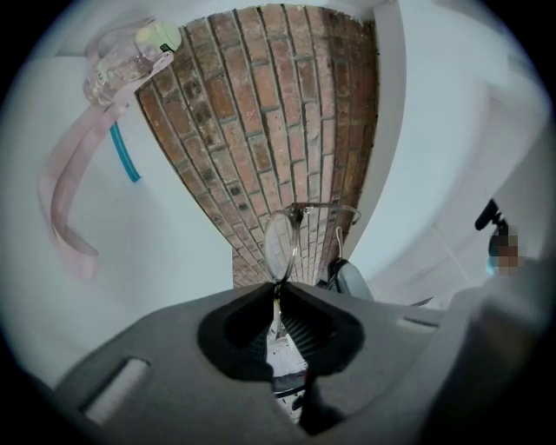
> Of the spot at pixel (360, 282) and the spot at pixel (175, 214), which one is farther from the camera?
The spot at pixel (175, 214).
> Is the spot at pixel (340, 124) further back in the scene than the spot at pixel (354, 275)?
Yep.
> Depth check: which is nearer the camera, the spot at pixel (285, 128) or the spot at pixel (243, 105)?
The spot at pixel (243, 105).
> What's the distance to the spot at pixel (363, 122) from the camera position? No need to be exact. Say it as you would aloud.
Thirty-six centimetres.
